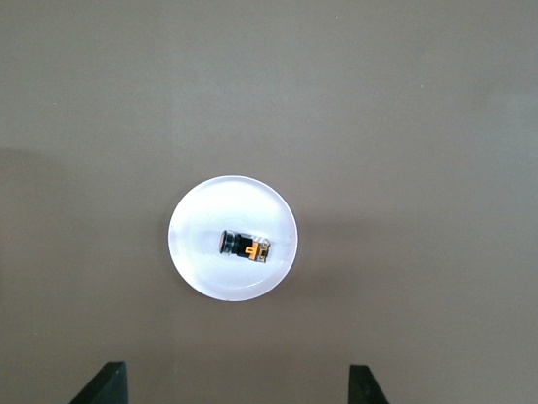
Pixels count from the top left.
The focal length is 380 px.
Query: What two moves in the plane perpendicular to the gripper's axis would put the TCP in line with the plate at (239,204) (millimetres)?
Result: Shift 25 millimetres to the left and 60 millimetres up.
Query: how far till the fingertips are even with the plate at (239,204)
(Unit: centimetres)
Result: 39.5 centimetres in the pointing direction.
